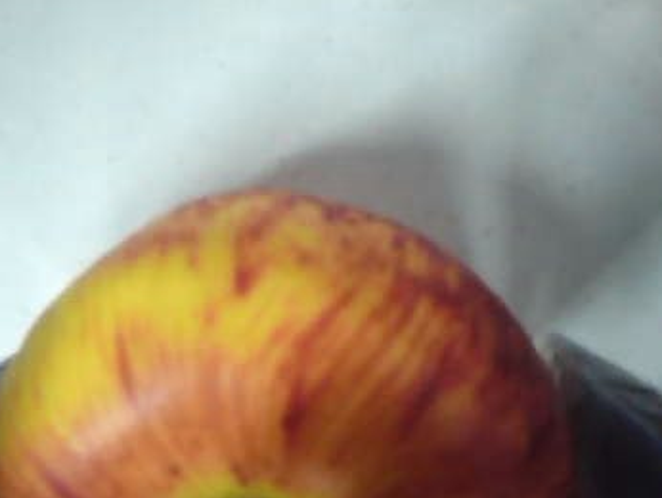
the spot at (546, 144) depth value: 14 centimetres
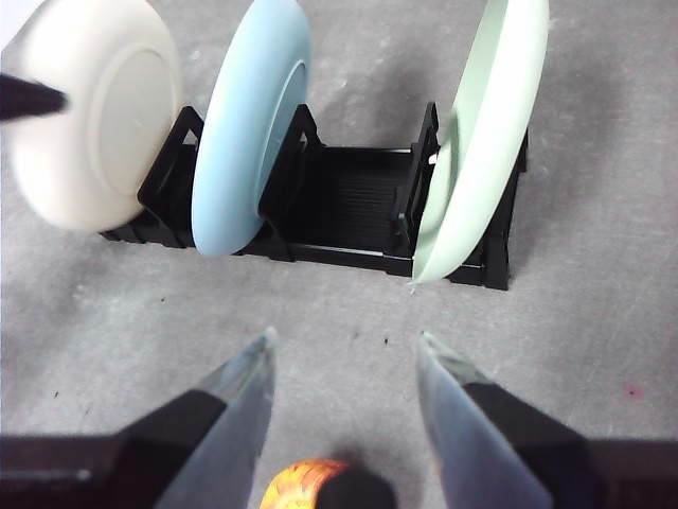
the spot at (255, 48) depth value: 27 centimetres
